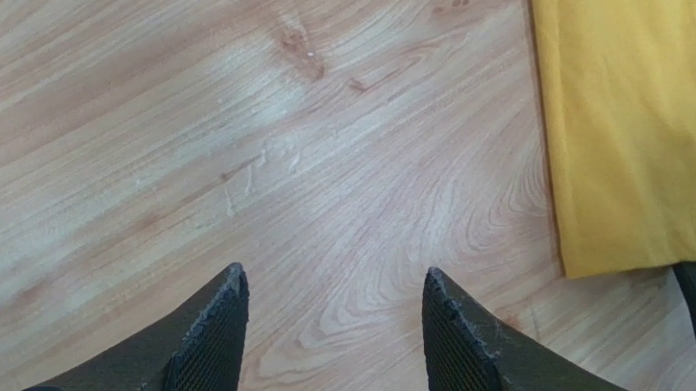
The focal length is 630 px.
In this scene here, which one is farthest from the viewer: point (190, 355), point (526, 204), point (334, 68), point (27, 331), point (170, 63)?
point (526, 204)

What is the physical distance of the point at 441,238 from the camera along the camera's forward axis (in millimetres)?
307

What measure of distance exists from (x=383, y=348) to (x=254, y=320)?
6.3 cm

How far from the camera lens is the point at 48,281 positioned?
0.817 ft

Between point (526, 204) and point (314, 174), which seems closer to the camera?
point (314, 174)

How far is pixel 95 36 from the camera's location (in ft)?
0.86

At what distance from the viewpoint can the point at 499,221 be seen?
31.8cm

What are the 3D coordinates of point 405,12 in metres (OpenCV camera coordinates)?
(0.028, -0.090, 0.309)

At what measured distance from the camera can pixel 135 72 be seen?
0.873ft

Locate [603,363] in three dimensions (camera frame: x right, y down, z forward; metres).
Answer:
(0.136, 0.090, 0.333)

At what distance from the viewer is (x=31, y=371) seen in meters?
0.24

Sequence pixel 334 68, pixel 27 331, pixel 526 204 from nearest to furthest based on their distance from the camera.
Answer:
1. pixel 27 331
2. pixel 334 68
3. pixel 526 204

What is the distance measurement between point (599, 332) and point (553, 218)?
0.07 meters

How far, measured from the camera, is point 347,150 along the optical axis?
0.965 feet

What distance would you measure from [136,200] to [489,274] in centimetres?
17.3

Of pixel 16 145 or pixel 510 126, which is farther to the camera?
pixel 510 126

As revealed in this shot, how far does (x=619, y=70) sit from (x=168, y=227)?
0.26 m

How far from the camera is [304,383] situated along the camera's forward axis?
279mm

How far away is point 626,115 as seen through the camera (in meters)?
0.35

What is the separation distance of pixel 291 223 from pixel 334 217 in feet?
0.07

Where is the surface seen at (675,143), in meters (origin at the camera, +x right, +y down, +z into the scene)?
(0.184, -0.029, 0.353)

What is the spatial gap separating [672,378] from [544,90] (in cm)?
17.6

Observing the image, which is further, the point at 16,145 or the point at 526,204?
the point at 526,204
